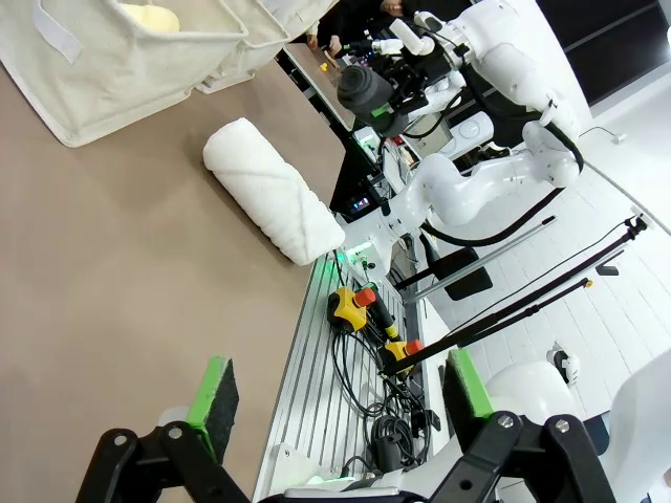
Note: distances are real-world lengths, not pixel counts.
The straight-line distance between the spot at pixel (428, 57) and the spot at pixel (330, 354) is 60.4 cm.
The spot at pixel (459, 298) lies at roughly 270.6 cm from the camera.
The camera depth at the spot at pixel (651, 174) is 221.1 cm.
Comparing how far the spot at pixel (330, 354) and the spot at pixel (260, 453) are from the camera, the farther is the spot at pixel (330, 354).
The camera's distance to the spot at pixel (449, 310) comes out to 282.1 cm.
